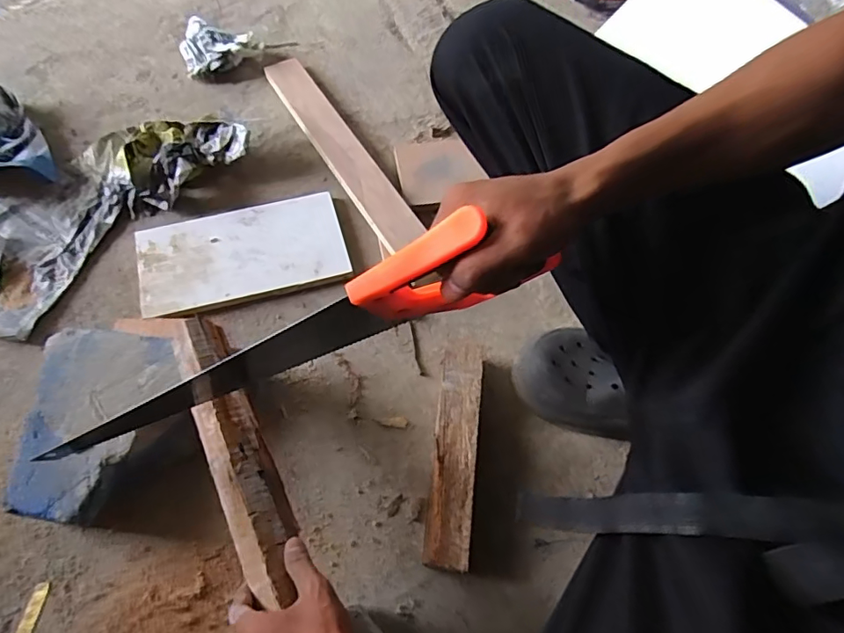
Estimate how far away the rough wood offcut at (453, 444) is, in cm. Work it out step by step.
Edges: (464, 342), (446, 572)
Real span ≈ 25.9 cm
Apparent span = sqrt((464 - 446)^2 + (572 - 342)^2) = 231 px
Focal length ≈ 520 px
Distance = focal length * real span / apparent span = 520 * 25.9 / 231 = 58.3 cm
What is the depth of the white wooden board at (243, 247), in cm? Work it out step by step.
Edges: (138, 280), (344, 237)
Real span ≈ 28.4 cm
Apparent span = sqrt((344 - 138)^2 + (280 - 237)^2) = 210 px
Distance = focal length * real span / apparent span = 520 * 28.4 / 210 = 70.3 cm
